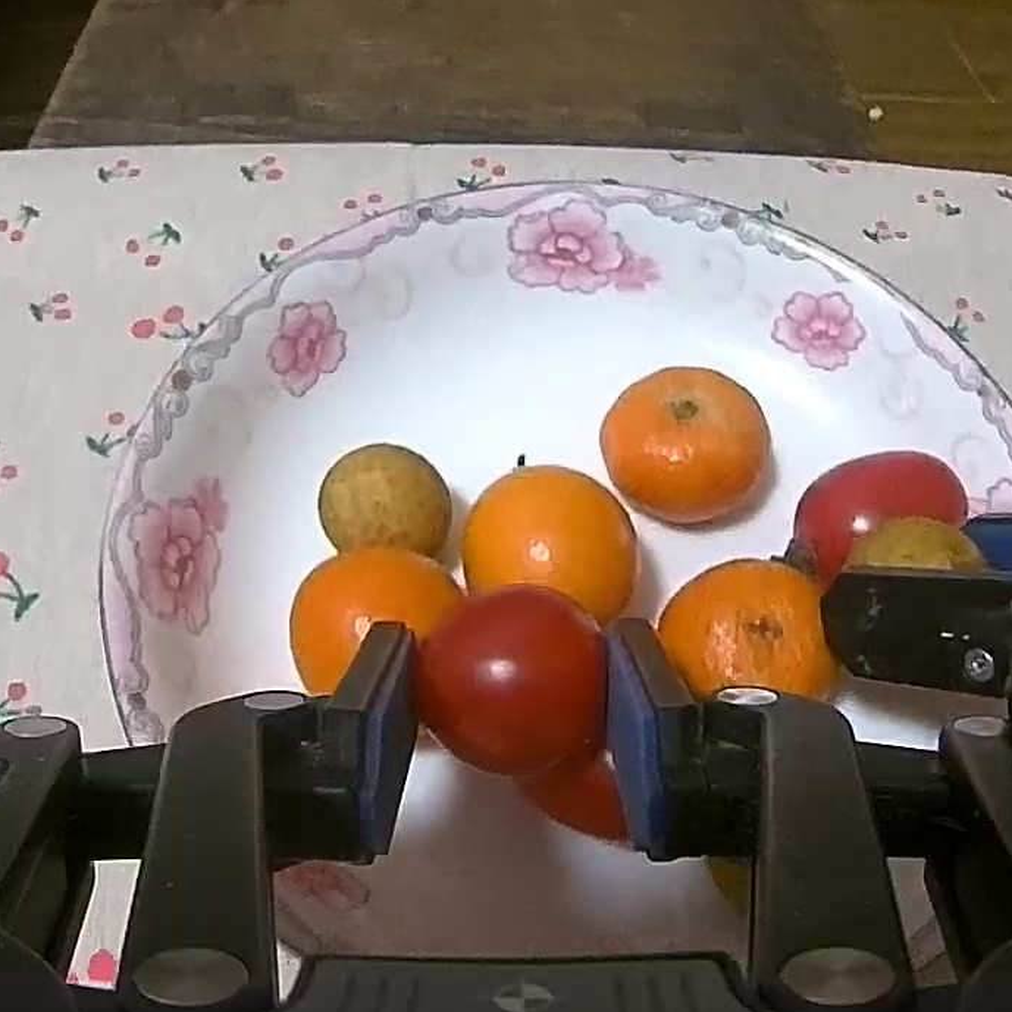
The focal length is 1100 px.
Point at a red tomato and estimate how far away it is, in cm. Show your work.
Position in the image: (514, 673)
Edge pixels: (511, 586), (511, 777)
Size in the image = 777 - 586 = 191 px
True size ≈ 2.6 cm
Distance = focal length * true size / size in the image = 1100 * 2.6 / 191 = 15.0 cm
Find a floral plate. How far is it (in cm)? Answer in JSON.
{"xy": [216, 362], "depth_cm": 21.8}
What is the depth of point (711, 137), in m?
0.345
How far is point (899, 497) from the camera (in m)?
0.210
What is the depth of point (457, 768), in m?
0.195
